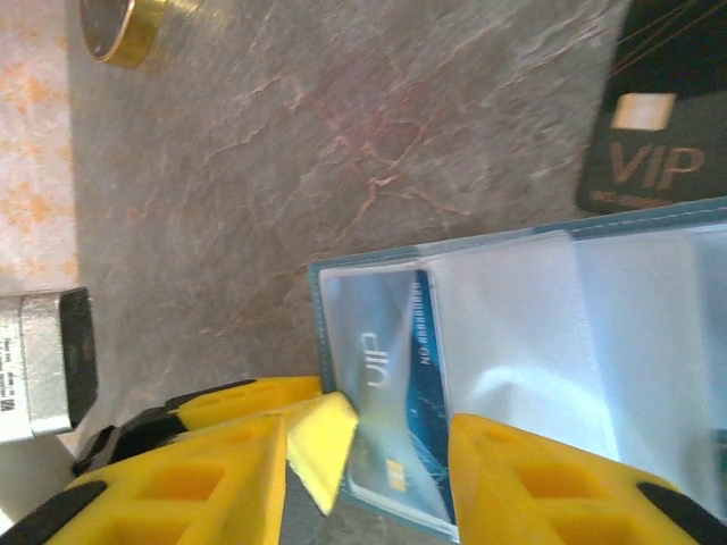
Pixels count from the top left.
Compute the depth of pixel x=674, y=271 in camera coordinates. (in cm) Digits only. 10.2
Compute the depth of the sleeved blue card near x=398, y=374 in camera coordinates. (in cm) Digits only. 15.5
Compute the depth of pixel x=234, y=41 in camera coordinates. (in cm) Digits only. 24.6
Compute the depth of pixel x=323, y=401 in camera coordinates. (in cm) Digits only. 16.8
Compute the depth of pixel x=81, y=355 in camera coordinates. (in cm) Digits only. 13.9
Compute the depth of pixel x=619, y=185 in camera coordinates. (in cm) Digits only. 11.4
